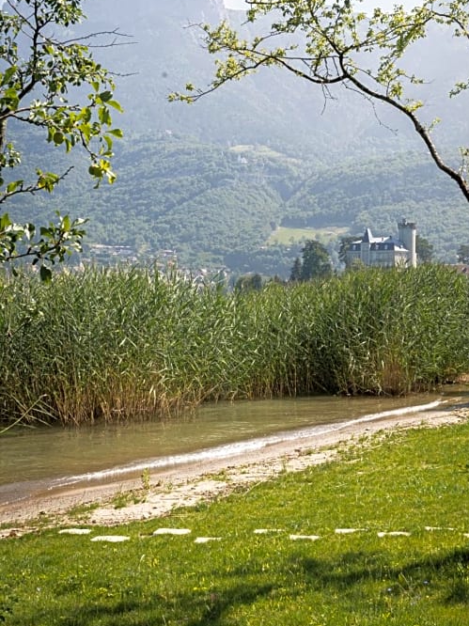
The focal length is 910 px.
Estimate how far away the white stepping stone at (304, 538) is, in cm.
812.5
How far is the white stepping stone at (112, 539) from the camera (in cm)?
882.0
